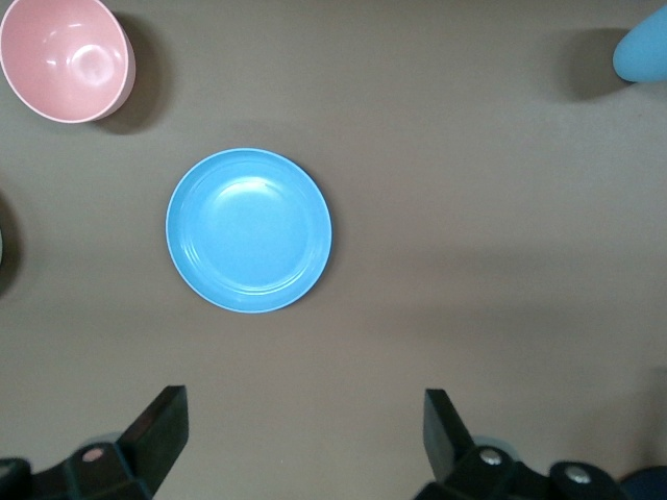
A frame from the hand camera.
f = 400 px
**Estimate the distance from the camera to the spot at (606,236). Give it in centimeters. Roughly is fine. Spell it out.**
Fifty centimetres

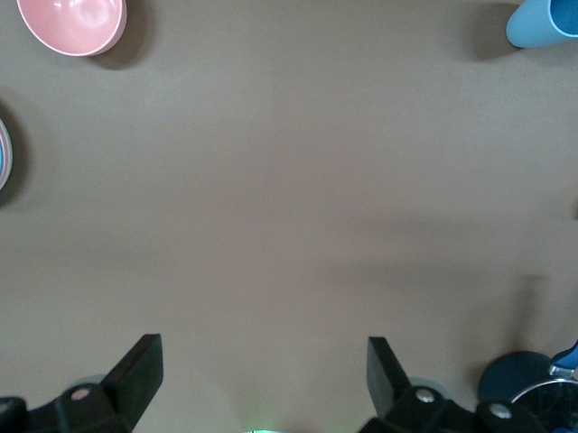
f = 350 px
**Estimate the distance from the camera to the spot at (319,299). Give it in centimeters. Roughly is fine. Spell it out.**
Sixty centimetres

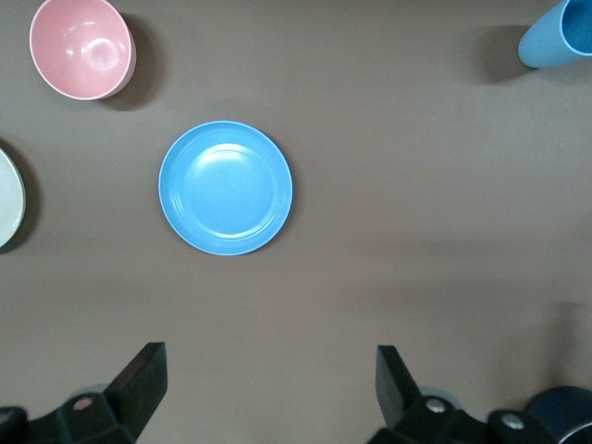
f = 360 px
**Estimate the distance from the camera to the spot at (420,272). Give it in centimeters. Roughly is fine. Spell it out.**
Fifty-six centimetres

